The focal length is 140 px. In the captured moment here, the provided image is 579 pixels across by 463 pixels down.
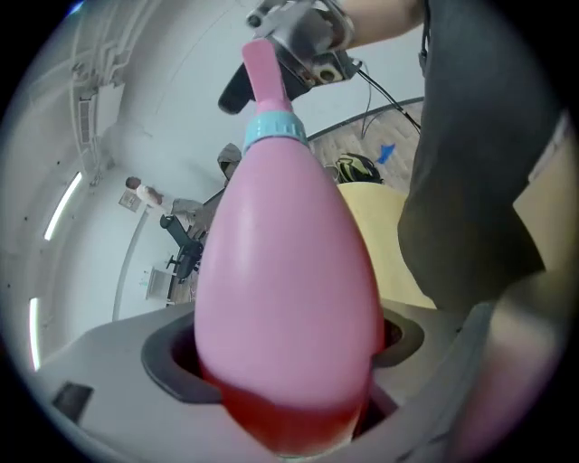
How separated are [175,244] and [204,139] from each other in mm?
3438

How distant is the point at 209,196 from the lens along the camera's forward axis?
152.80 inches

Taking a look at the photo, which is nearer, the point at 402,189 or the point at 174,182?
the point at 402,189

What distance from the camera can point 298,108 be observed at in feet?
5.956

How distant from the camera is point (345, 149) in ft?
5.948

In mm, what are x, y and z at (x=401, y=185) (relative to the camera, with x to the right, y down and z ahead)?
(1194, -479, 1179)

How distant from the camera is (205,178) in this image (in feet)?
10.606

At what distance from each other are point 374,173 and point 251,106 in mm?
2268

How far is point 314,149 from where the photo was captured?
2230 mm

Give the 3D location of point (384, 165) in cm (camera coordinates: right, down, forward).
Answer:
(116.0, -79.7, 136.4)

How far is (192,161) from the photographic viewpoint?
106.68 inches

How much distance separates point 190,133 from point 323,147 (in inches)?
105.94

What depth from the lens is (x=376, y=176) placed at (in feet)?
3.878

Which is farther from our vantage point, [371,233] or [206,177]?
[206,177]

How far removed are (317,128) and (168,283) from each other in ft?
18.478

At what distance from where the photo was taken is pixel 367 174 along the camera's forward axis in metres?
1.141
